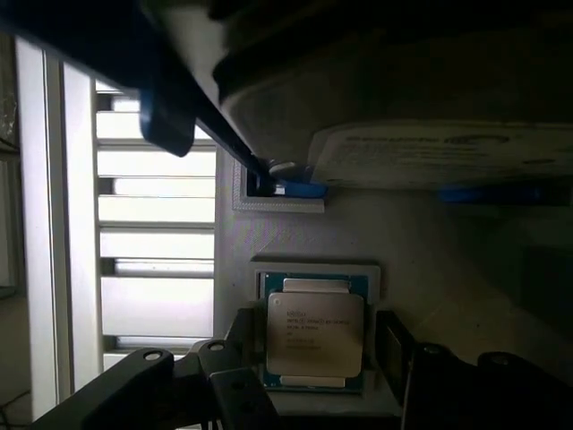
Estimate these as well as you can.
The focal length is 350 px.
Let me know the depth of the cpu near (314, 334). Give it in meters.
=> It's about 0.151 meters away.
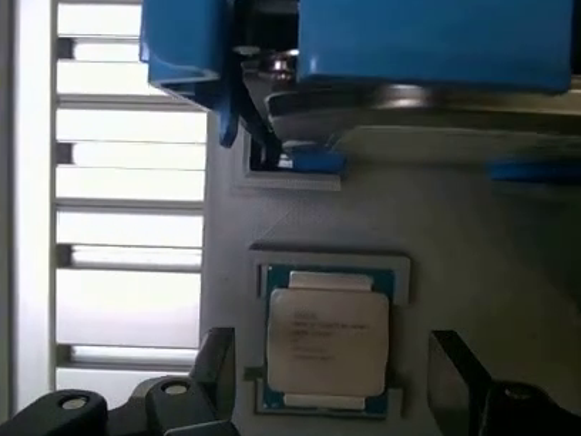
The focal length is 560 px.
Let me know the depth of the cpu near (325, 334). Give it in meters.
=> It's about 0.198 meters away.
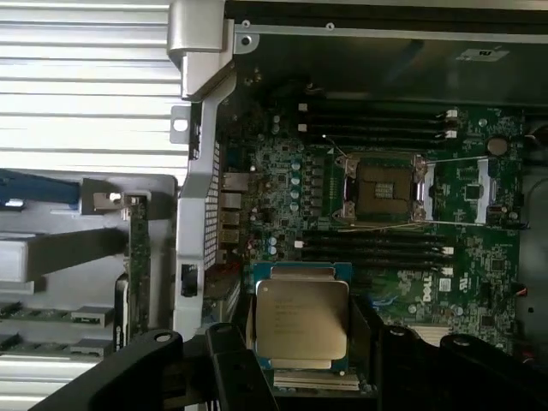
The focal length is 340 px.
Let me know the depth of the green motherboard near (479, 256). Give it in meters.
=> It's about 0.349 meters away.
